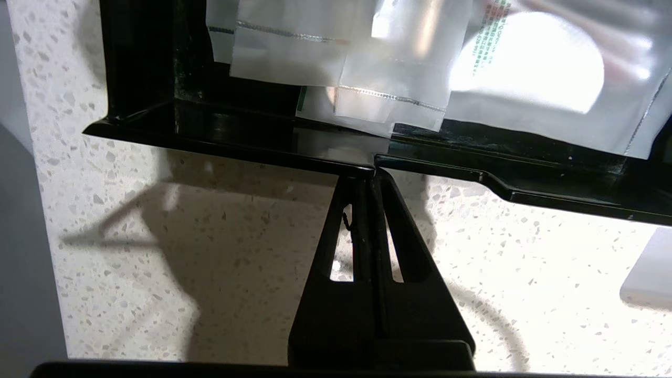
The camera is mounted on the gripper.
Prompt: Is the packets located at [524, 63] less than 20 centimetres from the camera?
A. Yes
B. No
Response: A.

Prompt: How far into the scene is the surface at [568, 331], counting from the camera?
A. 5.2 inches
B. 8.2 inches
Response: B.

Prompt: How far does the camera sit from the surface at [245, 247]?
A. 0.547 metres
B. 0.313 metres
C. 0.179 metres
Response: C.

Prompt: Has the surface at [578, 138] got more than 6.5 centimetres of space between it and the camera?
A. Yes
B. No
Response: A.

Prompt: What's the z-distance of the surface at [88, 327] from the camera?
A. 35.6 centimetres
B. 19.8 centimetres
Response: B.

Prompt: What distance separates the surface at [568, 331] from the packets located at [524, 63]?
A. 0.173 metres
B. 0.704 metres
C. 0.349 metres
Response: A.

